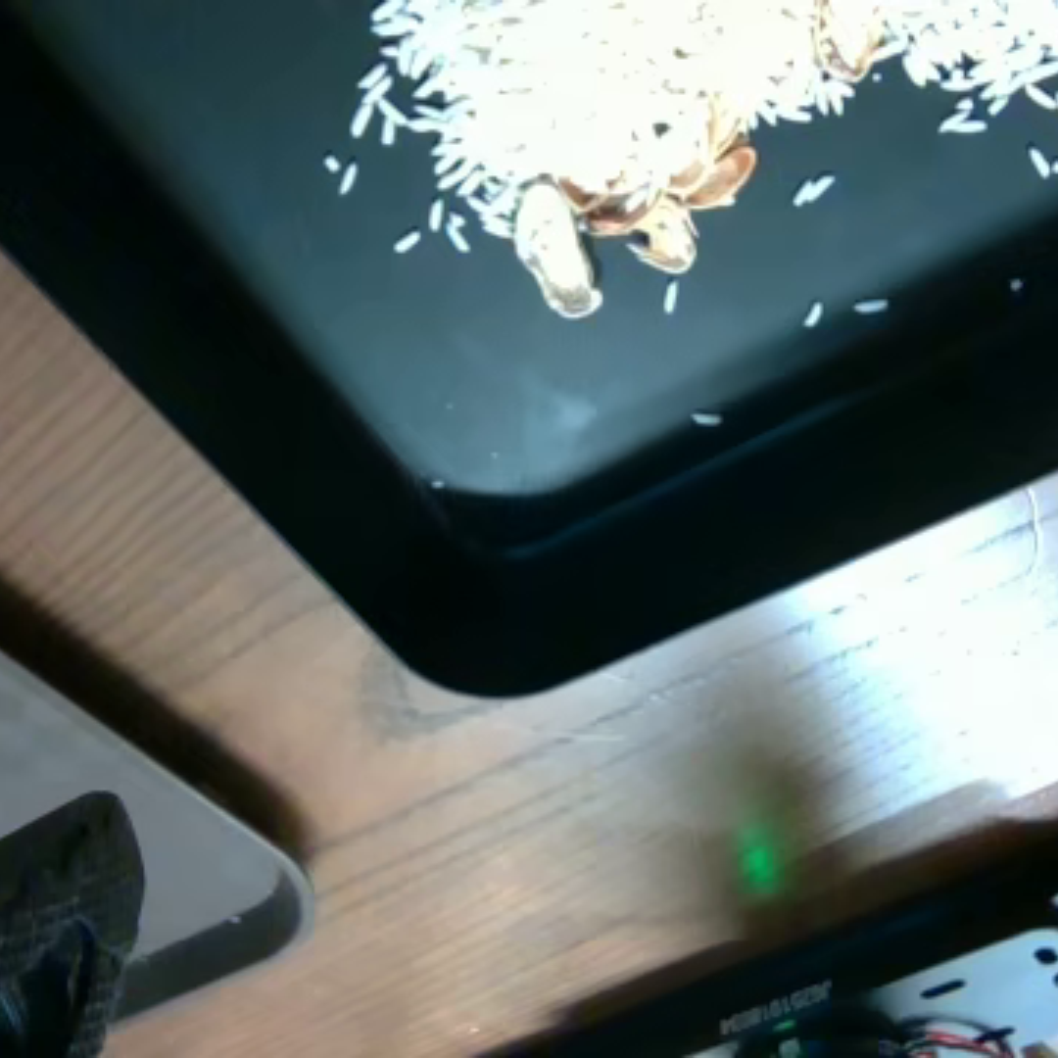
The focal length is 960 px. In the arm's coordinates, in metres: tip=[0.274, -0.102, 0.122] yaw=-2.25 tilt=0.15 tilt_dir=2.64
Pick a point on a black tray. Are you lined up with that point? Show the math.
Black tray: pixel (456, 439)
Spot straight below the gripper: (574, 349)
Gap right in the image ≈ -0.027 m
Gap up in the image ≈ -0.022 m
Image right, in the arm's axes = (cos(yaw), sin(yaw)) = (cos(-2.25), sin(-2.25)) = (-0.628, -0.778)
Image up, in the arm's axes = (-sin(yaw), cos(yaw)) = (0.778, -0.628)
Move = gap right × image right + gap up × image up = -0.027 × (-0.628, -0.778) + (-0.022) × (0.778, -0.628) = (0.000, 0.035) m
New position = tip + move = (0.274, -0.102) + (0.000, 0.035) = (0.274, -0.067) m
Length of the move = √(0.000² + 0.035²) = 0.035 m
Lined up (within 0.02 m)? 0.035 ≥ 0.02, so no
